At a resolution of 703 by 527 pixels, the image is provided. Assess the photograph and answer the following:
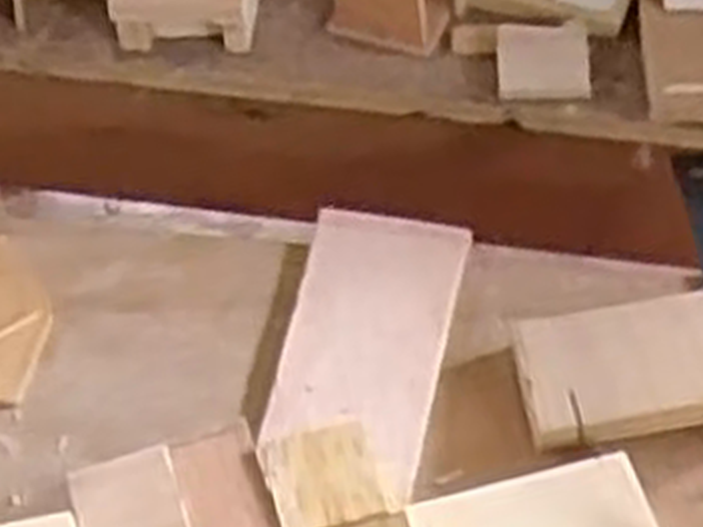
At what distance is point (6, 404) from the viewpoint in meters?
0.749

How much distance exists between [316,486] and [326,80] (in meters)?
0.296

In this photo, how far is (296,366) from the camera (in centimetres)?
75.5

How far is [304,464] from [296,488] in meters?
0.013

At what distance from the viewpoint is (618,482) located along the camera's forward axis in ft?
2.287

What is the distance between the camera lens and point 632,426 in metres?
0.716

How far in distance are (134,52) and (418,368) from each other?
0.899 feet

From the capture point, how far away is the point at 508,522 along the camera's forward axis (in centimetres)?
68.9

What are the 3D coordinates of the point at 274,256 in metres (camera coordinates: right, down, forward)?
(-0.043, -0.004, 0.801)

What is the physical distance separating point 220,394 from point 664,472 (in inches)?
9.14

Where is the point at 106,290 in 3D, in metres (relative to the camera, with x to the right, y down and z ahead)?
(-0.137, 0.015, 0.794)

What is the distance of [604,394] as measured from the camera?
2.362 ft

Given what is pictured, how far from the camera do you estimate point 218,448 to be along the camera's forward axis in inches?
27.23

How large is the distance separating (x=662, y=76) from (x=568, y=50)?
2.20 inches

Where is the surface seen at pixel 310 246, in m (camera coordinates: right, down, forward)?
(-0.023, -0.009, 0.797)

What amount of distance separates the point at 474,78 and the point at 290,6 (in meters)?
0.123

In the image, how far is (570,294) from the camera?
2.546ft

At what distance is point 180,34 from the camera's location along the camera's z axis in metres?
0.871
